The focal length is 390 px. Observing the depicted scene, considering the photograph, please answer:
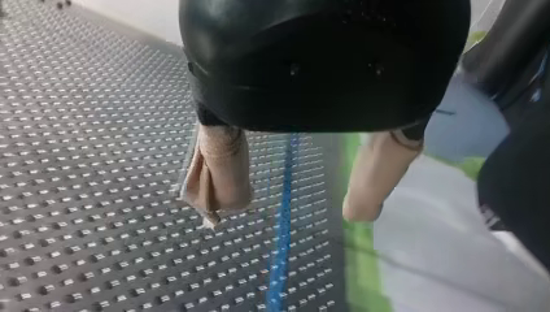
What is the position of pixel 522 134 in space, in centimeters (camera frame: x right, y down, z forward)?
(44.2, -6.1, 72.1)

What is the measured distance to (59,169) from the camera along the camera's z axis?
15.47 inches

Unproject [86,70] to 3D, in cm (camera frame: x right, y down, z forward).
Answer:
(-26.8, -13.5, 54.9)

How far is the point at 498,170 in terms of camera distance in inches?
29.81

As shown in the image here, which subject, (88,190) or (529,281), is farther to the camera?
(529,281)

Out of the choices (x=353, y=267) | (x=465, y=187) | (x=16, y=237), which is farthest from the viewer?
(x=465, y=187)

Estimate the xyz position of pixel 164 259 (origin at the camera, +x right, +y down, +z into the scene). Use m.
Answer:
(-0.103, 0.081, 0.353)

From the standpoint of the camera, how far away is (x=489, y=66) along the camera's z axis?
3.840ft

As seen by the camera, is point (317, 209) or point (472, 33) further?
point (472, 33)

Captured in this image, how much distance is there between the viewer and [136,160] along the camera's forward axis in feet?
1.461

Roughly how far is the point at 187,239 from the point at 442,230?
1.312ft

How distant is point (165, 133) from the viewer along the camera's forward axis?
507mm

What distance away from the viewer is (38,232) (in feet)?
1.078

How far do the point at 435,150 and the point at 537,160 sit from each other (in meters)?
0.204

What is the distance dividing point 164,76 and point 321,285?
1.362 ft

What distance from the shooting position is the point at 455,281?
50.3cm

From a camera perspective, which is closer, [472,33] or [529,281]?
[529,281]

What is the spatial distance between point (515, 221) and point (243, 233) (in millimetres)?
555

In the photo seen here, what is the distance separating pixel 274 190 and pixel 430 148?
0.475 metres

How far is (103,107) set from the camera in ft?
1.636

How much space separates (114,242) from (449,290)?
0.386 metres

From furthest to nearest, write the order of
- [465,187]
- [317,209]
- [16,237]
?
[465,187], [317,209], [16,237]

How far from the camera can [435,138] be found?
2.891ft
